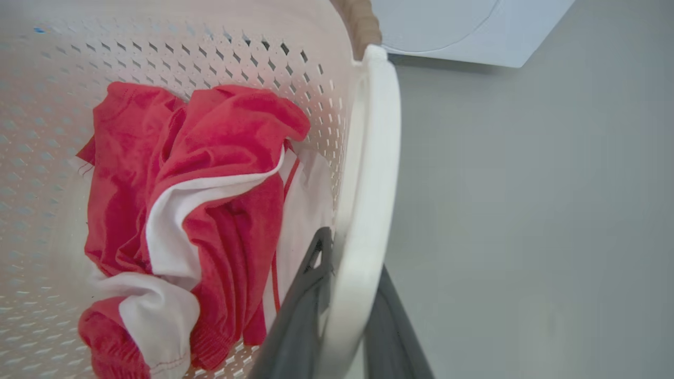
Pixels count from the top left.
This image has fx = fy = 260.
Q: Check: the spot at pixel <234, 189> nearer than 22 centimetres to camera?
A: yes
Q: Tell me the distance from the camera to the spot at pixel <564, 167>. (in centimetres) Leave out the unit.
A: 26.6
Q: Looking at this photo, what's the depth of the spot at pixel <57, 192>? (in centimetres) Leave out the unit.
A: 21.7
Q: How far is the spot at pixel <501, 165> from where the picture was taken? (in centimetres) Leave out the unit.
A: 26.7
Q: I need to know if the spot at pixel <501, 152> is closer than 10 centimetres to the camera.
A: no
